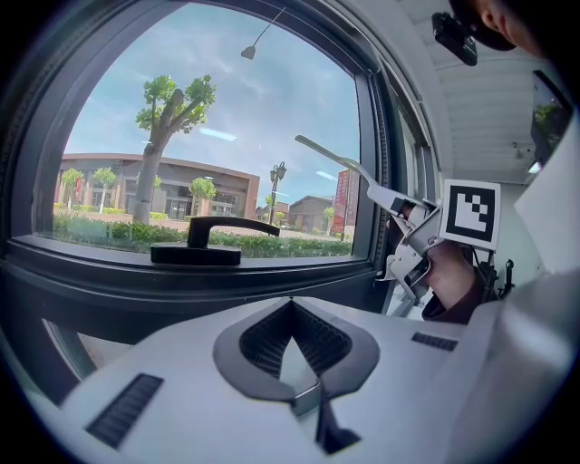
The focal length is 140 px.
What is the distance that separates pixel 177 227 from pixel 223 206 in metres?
0.075

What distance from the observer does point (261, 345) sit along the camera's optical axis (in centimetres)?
6.9

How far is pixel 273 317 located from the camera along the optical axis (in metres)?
0.082

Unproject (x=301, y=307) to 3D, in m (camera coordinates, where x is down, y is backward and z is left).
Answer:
(0.054, -0.089, -0.008)

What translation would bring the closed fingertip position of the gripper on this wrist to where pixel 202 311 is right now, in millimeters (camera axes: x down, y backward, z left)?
(36, -13, 104)

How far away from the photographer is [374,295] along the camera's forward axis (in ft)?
1.169

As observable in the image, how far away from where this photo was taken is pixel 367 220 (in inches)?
14.04

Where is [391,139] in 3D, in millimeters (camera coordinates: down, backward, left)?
(-285, -320, -313)

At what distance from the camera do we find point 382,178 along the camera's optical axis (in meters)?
0.327

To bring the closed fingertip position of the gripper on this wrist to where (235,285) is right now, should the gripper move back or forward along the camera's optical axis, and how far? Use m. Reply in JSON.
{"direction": "forward", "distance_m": 0.051}

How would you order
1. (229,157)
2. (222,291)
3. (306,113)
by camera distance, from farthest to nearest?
(306,113)
(229,157)
(222,291)

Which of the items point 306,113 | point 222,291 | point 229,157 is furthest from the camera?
point 306,113

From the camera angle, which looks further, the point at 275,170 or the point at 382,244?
the point at 382,244

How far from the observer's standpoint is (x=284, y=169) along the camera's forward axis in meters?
0.250

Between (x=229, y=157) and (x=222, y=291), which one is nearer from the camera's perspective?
(x=222, y=291)

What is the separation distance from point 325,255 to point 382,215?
0.633ft

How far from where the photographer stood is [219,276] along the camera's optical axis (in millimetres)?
151

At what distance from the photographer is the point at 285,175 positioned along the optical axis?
0.253m

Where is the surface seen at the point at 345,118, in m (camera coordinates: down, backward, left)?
(-0.354, -0.340, -0.175)

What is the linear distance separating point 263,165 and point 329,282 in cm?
24.1

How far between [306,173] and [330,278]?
0.723 ft

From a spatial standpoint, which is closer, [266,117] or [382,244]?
[266,117]

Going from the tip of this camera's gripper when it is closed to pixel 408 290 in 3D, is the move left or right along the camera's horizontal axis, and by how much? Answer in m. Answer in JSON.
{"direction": "right", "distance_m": 0.150}

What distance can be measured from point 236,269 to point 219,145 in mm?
193

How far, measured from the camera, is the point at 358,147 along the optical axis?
378 mm

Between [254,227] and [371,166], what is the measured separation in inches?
14.93

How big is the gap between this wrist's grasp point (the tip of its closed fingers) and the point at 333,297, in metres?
0.178
